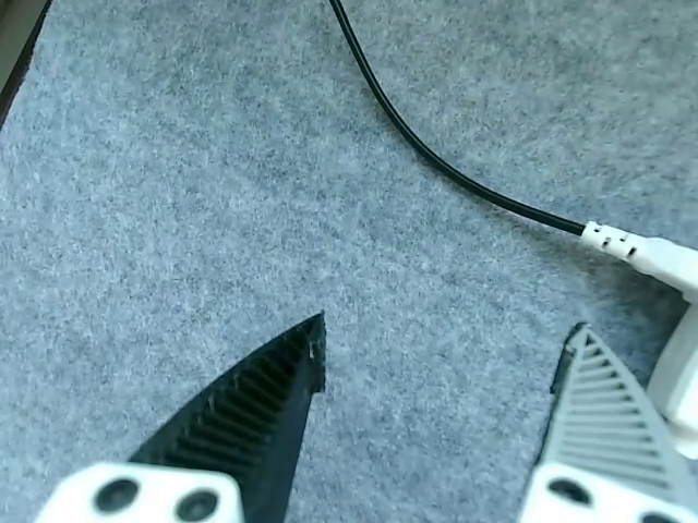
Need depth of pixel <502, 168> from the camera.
6.6 in

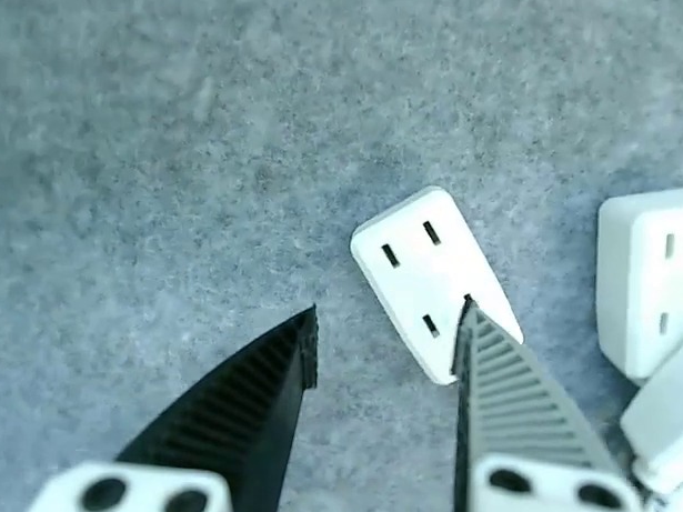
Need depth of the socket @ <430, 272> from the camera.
5.5 in

